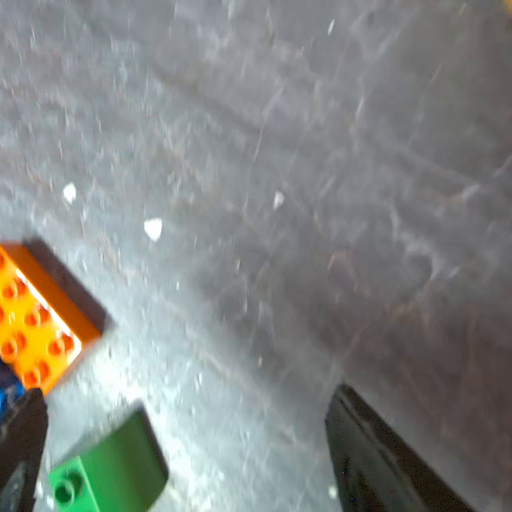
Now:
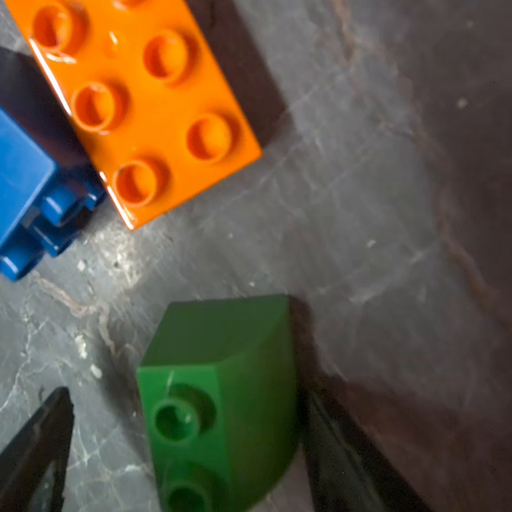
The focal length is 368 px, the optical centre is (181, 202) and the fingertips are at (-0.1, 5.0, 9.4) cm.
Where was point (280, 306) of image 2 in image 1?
[129, 412]
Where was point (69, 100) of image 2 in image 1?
out of view
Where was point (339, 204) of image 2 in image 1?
[144, 348]
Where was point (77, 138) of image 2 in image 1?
[5, 363]
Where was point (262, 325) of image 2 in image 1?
[116, 425]
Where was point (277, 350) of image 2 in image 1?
[126, 435]
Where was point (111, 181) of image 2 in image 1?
[22, 378]
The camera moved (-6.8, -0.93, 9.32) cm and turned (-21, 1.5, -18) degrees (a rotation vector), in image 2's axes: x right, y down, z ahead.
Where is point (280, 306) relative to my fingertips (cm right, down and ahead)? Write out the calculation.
Match in image 1: (129, 412)
Lens distortion: small
With the camera's turn undone = (129, 412) rotated by (21, -1.5, 18) degrees = (90, 237)
Parallax in x = 90 - 280 = -190 px
Pixels from centre = 90 - 181 = -91 px
Depth = (focal length × move right - pixels from centre × move ahead) / parallax = (368 × (-6.8) - (-91) × 9.32) / (-190) = (-2502.4 - (-848.12)) / (-190) = -1654.28 / (-190) = 8.7 cm
Right of the camera ≈ 2.4 cm
Down from the camera ≈ 2.3 cm
Offset = (right, down, depth) - fingertips = (2.4, 2.3, 8.7) - (-0.1, 5.0, 9.4) = (2.5, -2.7, -0.7) cm
Would closing now pinch that exact spot? no
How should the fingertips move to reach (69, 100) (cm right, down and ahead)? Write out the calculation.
Match in image 1: out of view, so can't triangulate
Depth by eye ≈ 7.5 cm
Right of the camera ≈ -2.3 cm
Down from the camera ≈ -1.9 cm
Offset = (right, down, depth) - fingertips = (-2.3, -1.9, 7.5) - (-0.1, 5.0, 9.4) = (-2.2, -6.9, -1.9) cm
Would closing now pinch that exact spot? no
